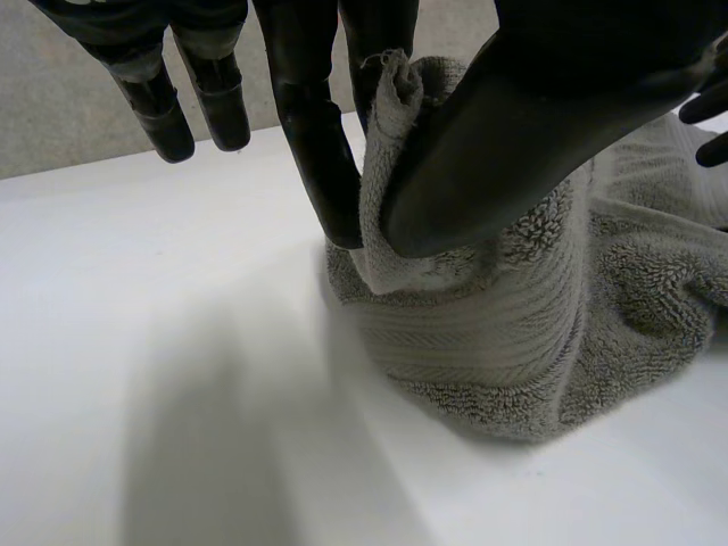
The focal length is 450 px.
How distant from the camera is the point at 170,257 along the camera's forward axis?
41.4cm

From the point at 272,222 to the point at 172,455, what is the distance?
0.269 m

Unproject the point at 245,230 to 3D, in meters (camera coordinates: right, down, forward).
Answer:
(-0.120, -0.047, 0.449)

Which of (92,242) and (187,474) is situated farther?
(92,242)

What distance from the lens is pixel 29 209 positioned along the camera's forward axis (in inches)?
20.07

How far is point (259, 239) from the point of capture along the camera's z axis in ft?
1.413

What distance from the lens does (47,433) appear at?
0.845 ft

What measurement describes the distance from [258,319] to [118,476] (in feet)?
0.431

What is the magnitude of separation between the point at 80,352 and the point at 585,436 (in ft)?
1.070

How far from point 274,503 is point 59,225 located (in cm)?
42.4

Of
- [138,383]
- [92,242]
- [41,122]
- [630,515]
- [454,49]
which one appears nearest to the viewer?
[630,515]

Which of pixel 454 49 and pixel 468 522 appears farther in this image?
pixel 454 49

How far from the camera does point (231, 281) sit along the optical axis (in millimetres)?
373

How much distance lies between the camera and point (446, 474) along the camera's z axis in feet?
0.687

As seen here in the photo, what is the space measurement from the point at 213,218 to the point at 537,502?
0.402 m

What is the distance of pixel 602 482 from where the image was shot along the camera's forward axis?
0.642 ft

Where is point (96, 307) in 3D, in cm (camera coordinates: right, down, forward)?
(-21.7, 2.5, 35.8)

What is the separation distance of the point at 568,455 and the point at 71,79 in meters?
0.706

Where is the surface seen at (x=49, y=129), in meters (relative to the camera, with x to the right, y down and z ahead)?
(-0.429, -0.201, 0.602)

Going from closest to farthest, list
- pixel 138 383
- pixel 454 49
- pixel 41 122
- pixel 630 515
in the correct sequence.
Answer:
pixel 630 515 < pixel 138 383 < pixel 41 122 < pixel 454 49

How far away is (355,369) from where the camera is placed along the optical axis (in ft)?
0.900

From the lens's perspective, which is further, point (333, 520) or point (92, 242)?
point (92, 242)

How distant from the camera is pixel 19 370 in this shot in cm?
30.3
